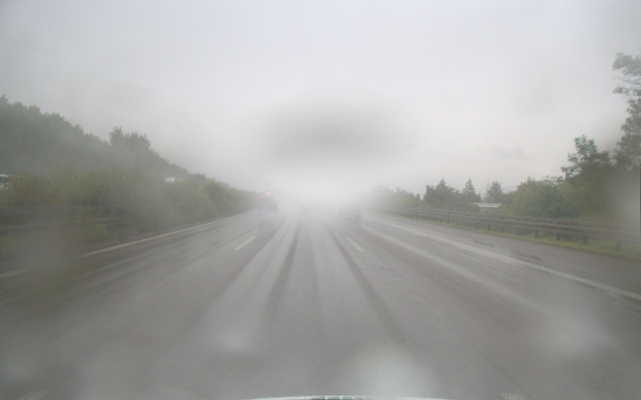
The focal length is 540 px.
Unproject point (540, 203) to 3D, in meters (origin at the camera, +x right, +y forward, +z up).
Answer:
(11.46, 28.80, -0.36)

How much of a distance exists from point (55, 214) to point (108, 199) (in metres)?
4.55

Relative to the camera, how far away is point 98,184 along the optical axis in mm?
18344

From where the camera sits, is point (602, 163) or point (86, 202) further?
point (602, 163)

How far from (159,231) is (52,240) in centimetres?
976

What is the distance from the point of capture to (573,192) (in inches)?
1128

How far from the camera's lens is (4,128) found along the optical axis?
51.4 m

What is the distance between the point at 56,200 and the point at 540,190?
76.0 ft

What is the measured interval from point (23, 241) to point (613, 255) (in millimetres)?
15932

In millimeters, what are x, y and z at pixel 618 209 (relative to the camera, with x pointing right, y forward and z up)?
(12511, 23028, -534)

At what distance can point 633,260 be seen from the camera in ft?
46.9

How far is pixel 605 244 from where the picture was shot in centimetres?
1869

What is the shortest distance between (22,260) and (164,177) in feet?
70.8

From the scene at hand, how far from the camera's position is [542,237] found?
23209 mm

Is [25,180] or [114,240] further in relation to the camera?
[114,240]

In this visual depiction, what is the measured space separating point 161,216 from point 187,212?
722cm

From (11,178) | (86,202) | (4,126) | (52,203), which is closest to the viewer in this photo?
(11,178)

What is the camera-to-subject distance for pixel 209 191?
135 feet

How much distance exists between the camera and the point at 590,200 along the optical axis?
91.5 ft

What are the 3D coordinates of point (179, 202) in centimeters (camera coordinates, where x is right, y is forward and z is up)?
(-823, 3032, -30)

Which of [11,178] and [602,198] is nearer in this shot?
[11,178]

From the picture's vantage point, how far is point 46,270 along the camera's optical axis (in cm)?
1180

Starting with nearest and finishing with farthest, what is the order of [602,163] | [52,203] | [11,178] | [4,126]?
[11,178]
[52,203]
[602,163]
[4,126]
